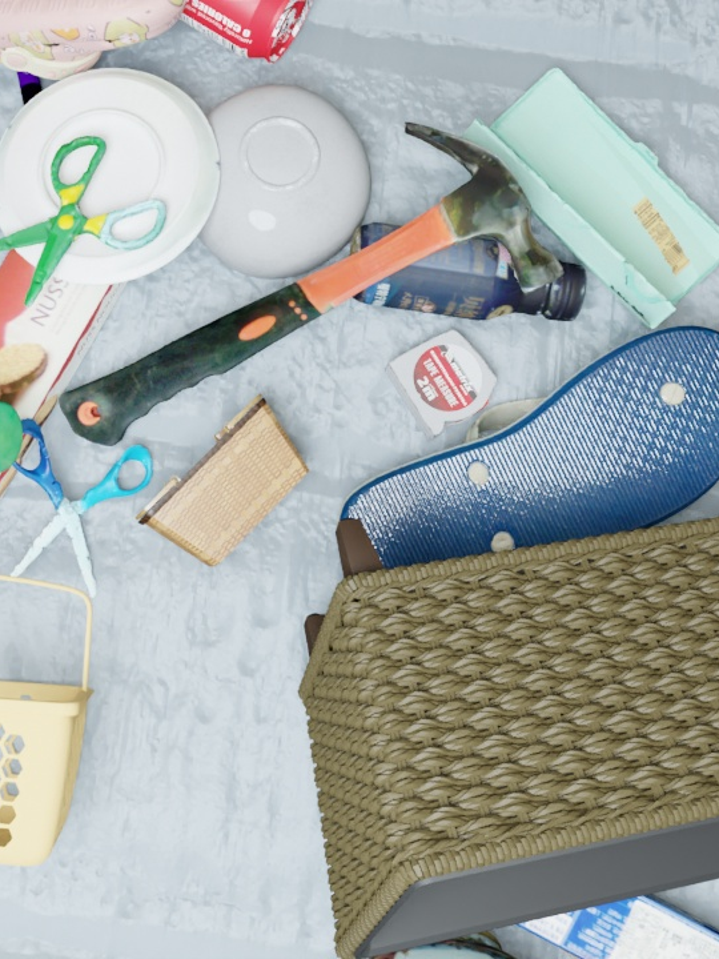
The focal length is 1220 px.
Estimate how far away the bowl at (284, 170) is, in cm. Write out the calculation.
Opposite edges: (284, 84), (284, 278)
Actual size ≈ 13.3 cm
Size in the image = 278 − 84 = 194 px
Distance from the camera = focal length × actual size / size in the image = 1220 × 13.3 / 194 = 83.6 cm
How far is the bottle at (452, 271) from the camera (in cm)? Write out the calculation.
Opposite edges: (350, 249), (585, 283)
Actual size ≈ 16.3 cm
Size in the image = √((585 − 350)² + (283 − 249)²) = 237 px
Distance from the camera = focal length × actual size / size in the image = 1220 × 16.3 / 237 = 83.9 cm
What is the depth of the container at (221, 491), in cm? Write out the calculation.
Opposite edges: (270, 405), (150, 528)
Actual size ≈ 11.4 cm
Size in the image = √((270 − 150)² + (528 − 405)²) = 172 px
Distance from the camera = focal length × actual size / size in the image = 1220 × 11.4 / 172 = 80.9 cm
